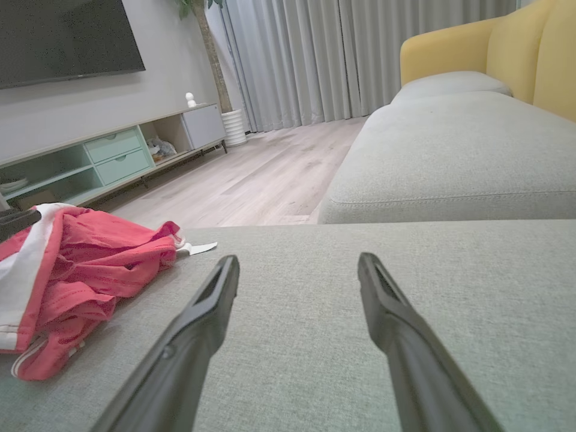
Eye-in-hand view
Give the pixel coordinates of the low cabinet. (x=90, y=162)
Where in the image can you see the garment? (x=90, y=264)
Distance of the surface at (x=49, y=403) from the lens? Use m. 0.20
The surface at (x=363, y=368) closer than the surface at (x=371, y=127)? Yes
